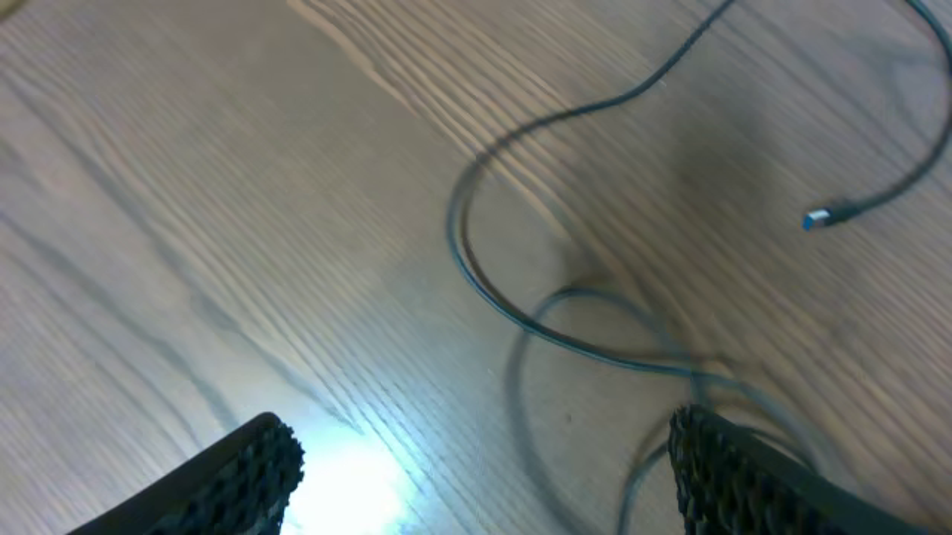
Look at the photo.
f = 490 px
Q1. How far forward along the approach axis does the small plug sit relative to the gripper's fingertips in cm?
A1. 23.2 cm

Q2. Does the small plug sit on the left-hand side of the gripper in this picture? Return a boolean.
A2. false

